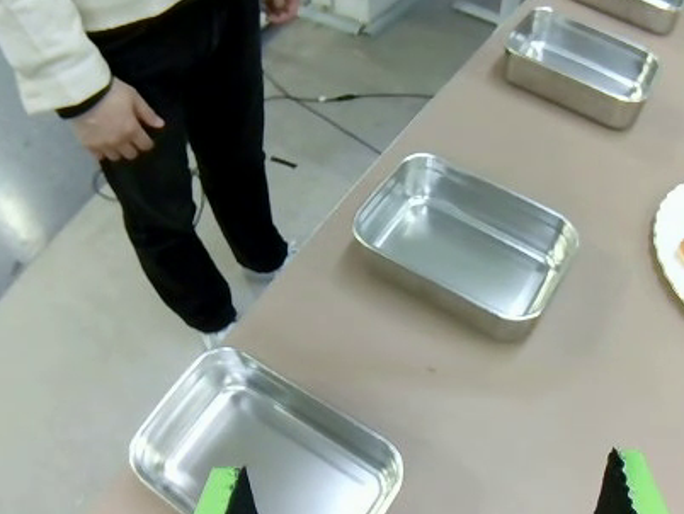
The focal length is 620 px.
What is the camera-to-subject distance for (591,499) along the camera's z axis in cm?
44.2

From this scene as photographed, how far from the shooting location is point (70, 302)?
1669 millimetres

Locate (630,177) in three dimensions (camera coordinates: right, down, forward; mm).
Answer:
(321, -94, 638)

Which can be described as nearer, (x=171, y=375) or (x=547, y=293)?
(x=547, y=293)

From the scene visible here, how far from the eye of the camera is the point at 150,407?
1.477m

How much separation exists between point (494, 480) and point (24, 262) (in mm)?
1708

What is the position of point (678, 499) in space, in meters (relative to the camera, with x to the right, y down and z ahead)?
(0.280, 0.199, 0.433)

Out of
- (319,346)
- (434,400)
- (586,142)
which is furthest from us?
(586,142)

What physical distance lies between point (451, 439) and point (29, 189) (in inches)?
74.05

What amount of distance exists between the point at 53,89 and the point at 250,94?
501 mm

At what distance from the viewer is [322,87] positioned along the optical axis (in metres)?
2.077

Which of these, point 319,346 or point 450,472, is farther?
point 319,346

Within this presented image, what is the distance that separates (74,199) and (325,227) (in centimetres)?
153.4

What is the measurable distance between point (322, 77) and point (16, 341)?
52.09 inches

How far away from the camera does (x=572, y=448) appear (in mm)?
468

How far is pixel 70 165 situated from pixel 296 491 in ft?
5.960

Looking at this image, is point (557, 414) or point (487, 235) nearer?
point (557, 414)

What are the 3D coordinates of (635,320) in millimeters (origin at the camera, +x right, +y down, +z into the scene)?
(276, 57, 534)

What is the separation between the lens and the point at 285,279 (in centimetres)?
57.4

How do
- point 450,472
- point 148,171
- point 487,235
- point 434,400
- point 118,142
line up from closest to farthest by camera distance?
1. point 450,472
2. point 434,400
3. point 487,235
4. point 118,142
5. point 148,171

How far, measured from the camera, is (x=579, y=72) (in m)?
0.744

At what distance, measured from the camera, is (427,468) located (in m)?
0.466

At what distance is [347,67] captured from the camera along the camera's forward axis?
2.136m
